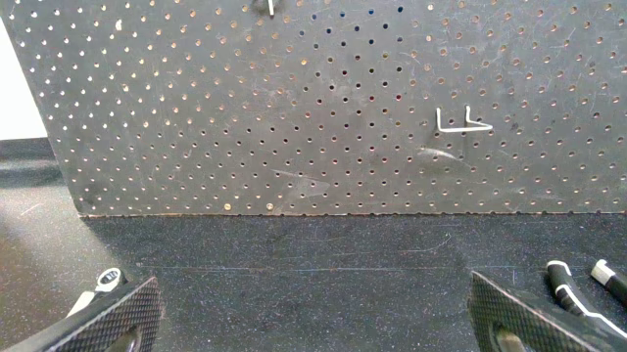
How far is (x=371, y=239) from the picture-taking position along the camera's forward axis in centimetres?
32.9

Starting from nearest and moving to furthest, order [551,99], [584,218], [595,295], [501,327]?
[501,327]
[595,295]
[551,99]
[584,218]

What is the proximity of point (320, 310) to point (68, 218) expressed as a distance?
36.6 cm

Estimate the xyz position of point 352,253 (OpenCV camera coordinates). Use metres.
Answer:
(0.045, 0.076, 0.315)

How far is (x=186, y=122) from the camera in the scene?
348 mm

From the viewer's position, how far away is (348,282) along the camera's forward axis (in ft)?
0.936

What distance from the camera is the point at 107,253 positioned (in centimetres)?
34.8

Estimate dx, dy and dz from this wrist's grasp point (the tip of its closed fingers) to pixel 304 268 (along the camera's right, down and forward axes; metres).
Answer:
(-0.003, 0.052, 0.208)

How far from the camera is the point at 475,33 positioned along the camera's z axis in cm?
28.1

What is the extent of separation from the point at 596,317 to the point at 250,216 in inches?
12.55

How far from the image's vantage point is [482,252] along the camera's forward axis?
29.7 cm

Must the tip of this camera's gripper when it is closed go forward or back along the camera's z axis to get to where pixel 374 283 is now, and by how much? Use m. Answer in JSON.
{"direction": "forward", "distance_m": 0.185}

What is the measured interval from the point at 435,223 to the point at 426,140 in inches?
3.55

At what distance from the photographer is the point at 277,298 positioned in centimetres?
27.7

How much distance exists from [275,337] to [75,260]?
9.86 inches

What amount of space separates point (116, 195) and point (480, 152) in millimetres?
426

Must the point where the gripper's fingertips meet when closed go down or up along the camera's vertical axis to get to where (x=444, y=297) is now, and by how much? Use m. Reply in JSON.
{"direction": "down", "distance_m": 0.064}

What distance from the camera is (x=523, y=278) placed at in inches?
10.55

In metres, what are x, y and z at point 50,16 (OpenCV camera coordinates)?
(-0.261, -0.164, 0.321)

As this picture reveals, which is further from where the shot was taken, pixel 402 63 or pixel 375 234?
pixel 375 234

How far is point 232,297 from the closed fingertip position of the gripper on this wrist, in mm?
210

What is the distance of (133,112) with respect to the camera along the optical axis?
13.83 inches

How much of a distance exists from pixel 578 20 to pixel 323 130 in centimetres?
23.8

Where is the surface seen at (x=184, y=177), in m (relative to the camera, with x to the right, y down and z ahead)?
(-0.144, 0.001, 0.375)

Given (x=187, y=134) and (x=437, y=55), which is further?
(x=187, y=134)

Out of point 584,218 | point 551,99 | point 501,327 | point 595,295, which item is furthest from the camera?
point 584,218
